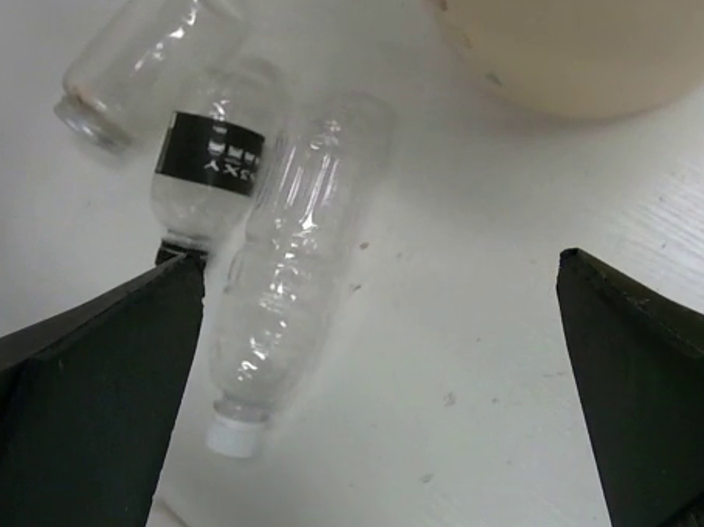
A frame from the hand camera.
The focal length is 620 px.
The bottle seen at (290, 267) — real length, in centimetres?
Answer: That's around 23.8 centimetres.
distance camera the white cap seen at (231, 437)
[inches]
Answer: 13.8 inches, roughly.
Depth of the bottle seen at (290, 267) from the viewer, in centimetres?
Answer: Depth: 40.0 centimetres.
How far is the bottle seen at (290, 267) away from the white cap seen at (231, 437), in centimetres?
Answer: My estimate is 10.7 centimetres.
